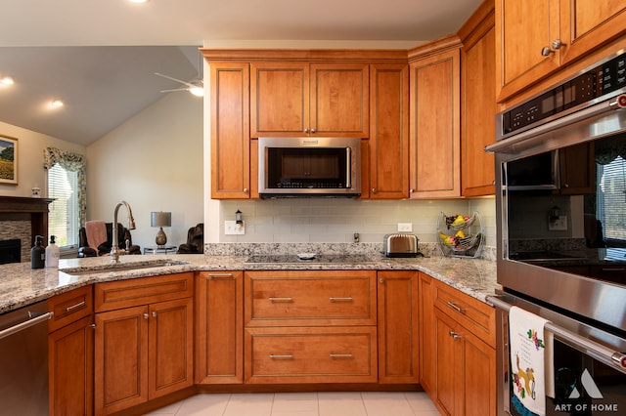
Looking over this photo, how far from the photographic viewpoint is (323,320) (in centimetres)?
231

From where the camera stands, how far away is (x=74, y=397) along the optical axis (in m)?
1.75

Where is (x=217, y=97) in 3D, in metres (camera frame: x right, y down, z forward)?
(-0.74, -0.86, 2.62)

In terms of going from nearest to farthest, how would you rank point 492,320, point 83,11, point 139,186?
point 492,320 < point 83,11 < point 139,186

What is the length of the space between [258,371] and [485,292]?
5.20 feet

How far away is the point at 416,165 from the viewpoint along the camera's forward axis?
2607 millimetres

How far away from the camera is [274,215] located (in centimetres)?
289

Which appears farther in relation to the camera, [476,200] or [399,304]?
[476,200]

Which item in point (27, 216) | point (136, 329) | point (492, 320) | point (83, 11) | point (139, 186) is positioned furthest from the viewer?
point (139, 186)

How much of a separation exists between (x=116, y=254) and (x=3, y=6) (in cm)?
190

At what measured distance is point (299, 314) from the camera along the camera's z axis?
231 centimetres

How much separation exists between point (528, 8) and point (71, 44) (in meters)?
3.39

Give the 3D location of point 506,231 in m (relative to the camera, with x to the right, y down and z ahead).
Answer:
(0.77, 0.10, 1.34)

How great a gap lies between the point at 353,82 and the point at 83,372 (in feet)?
8.47

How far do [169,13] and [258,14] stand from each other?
651 millimetres

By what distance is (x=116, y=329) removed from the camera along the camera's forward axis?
1.97 metres

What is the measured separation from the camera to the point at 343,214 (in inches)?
114

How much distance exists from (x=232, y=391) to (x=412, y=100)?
2.53 metres

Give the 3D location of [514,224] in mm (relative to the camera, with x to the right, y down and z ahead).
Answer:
(773, 62, 1291)

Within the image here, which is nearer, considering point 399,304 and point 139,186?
point 399,304

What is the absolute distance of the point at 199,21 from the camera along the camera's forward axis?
258cm

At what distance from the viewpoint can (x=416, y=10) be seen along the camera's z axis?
245cm

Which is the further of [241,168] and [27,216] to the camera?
[27,216]
